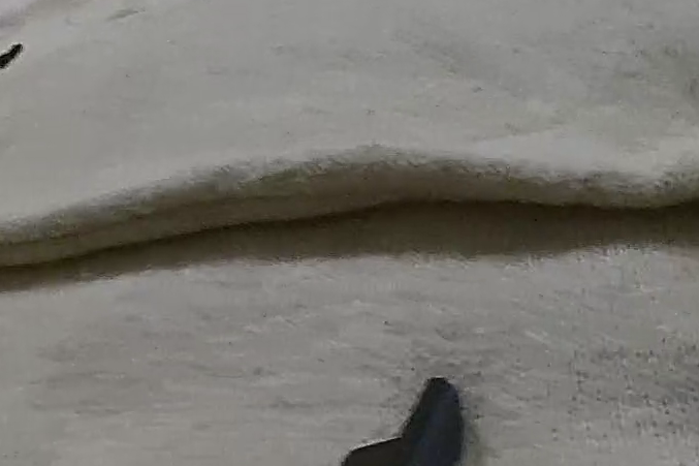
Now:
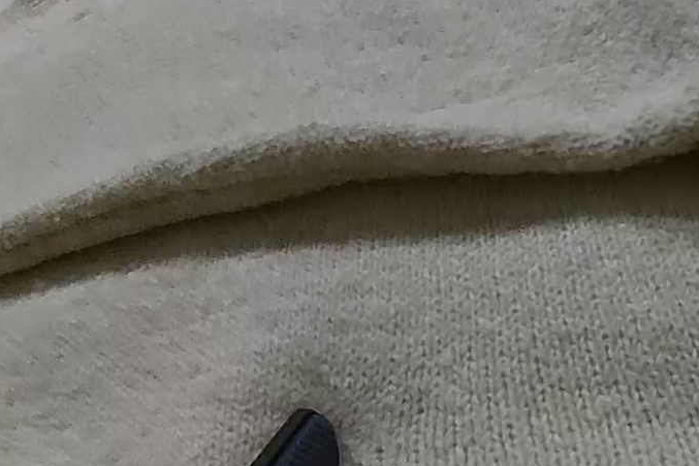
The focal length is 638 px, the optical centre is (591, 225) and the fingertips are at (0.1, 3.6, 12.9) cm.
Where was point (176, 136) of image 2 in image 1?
[235, 144]
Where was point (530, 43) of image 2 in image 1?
[577, 84]
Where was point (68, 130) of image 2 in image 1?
[119, 127]
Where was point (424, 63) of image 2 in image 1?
[478, 95]
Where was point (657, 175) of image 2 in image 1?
[689, 210]
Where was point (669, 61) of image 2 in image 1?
out of view
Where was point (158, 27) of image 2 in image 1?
[209, 34]
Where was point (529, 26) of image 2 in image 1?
[575, 67]
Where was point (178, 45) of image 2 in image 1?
[231, 55]
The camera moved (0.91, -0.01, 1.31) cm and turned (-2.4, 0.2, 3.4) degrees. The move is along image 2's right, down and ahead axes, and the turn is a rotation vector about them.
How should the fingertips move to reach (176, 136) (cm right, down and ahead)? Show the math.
Same point in image 1: (235, 144)
Lens distortion: too large to triangulate
Estimated depth ≈ 14.3 cm
Right of the camera ≈ -11.1 cm
Down from the camera ≈ -2.4 cm
Offset = (right, down, depth) - fingertips = (-11.1, -2.4, 14.3) - (0.1, 3.6, 12.9) = (-11.2, -6.0, 1.4) cm
Would closing now pinch that exact spot? no
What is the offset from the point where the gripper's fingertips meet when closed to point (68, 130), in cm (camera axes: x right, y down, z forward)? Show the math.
Same point in image 1: (119, 127)
Lens distortion: too large to triangulate
Estimated depth ≈ 15.3 cm
Right of the camera ≈ -16.9 cm
Down from the camera ≈ -3.1 cm
Offset = (right, down, depth) - fingertips = (-16.9, -3.1, 15.3) - (0.1, 3.6, 12.9) = (-17.0, -6.7, 2.4) cm
Would closing now pinch that exact spot? no
